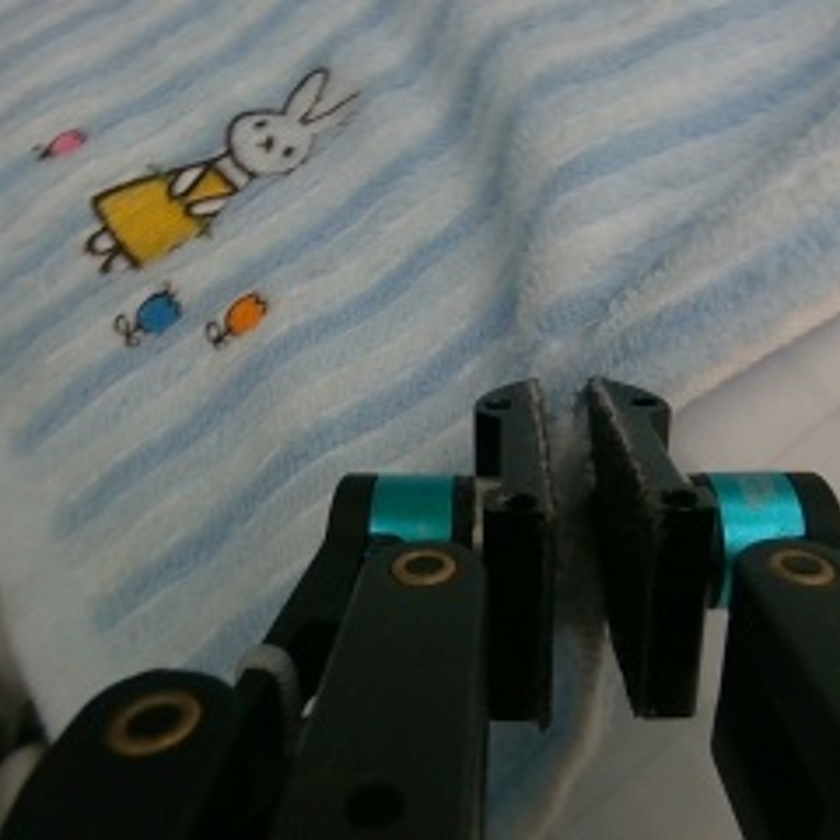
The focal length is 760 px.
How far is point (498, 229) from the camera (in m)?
0.121
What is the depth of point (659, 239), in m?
0.117
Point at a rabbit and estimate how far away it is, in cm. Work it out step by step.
Pixel: (159, 211)
Opposite edges: (88, 251), (355, 97)
Size in the image = √((355 - 88)² + (251 - 97)²) = 308 px
Physical size ≈ 5.9 cm
Distance from the camera = focal length · physical size / size in the image = 760 · 5.9 / 308 = 14.6 cm
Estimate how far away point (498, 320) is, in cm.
11.1
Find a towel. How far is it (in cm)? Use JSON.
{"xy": [222, 229], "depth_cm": 13.2}
